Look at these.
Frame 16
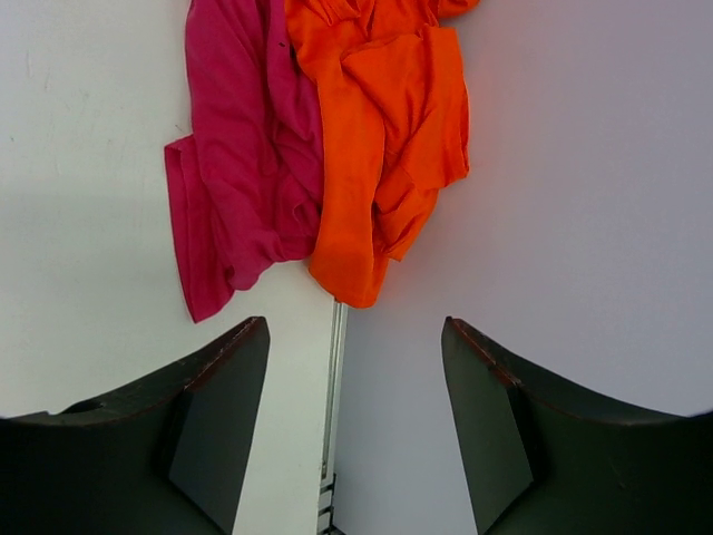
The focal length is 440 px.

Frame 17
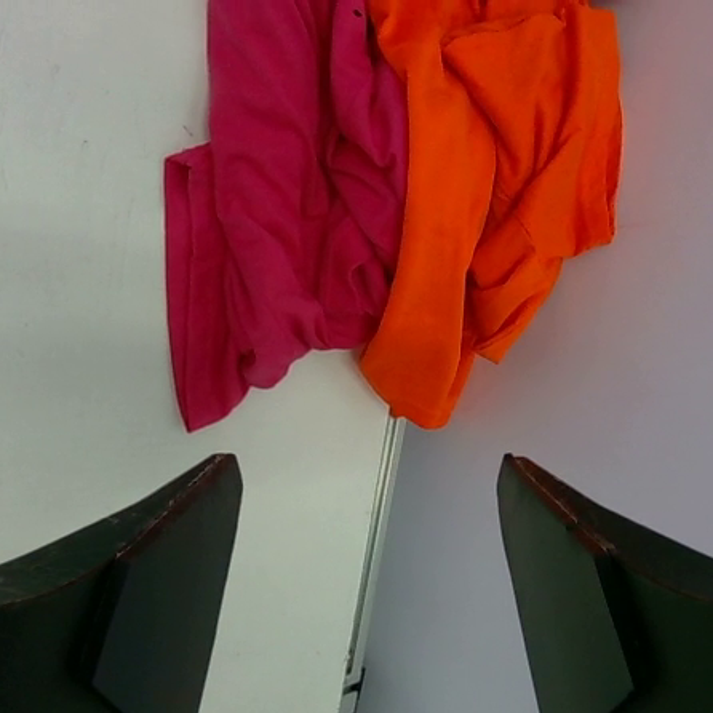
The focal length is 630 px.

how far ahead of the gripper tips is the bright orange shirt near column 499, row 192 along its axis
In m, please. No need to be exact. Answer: 0.25 m
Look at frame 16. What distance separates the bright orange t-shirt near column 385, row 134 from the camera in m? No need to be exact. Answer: 0.40 m
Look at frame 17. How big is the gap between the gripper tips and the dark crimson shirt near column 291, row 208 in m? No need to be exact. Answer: 0.23 m
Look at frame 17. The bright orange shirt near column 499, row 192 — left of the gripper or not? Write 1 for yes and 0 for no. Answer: 0
